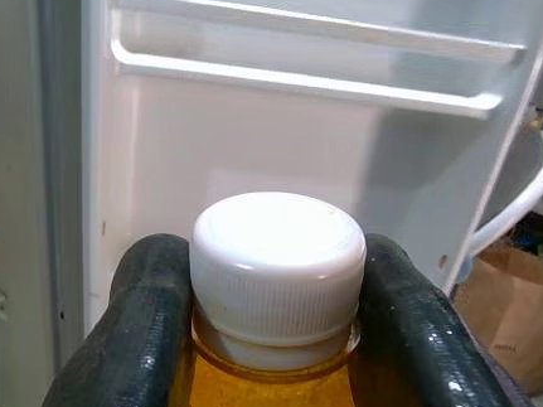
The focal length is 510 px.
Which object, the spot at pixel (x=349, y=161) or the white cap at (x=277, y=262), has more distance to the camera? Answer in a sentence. The spot at pixel (x=349, y=161) is further.
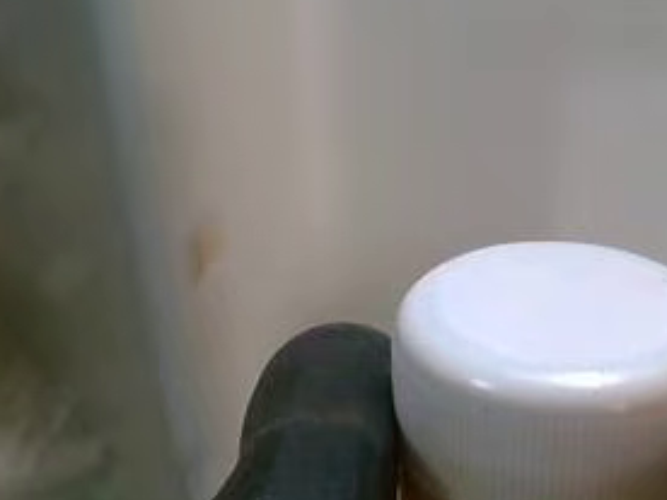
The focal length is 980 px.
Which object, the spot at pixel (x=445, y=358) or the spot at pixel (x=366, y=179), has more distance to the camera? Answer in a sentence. The spot at pixel (x=366, y=179) is further.
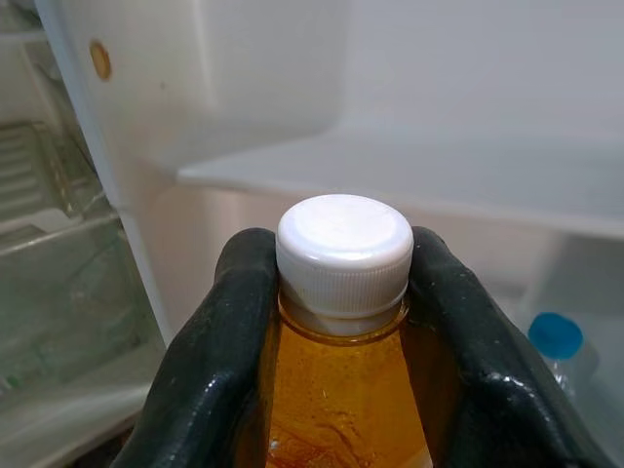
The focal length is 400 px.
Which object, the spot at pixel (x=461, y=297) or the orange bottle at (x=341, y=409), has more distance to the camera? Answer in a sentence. The orange bottle at (x=341, y=409) is further.
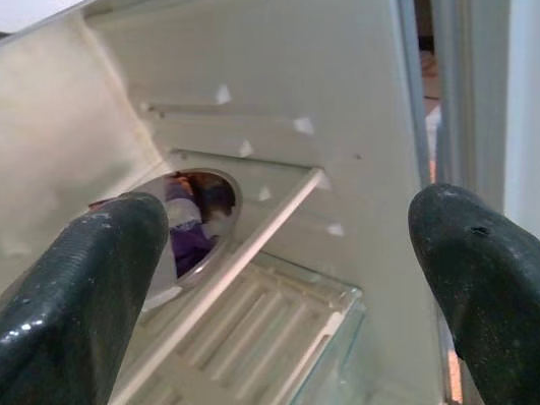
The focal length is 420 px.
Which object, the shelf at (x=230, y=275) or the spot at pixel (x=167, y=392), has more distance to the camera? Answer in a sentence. The spot at pixel (x=167, y=392) is further.
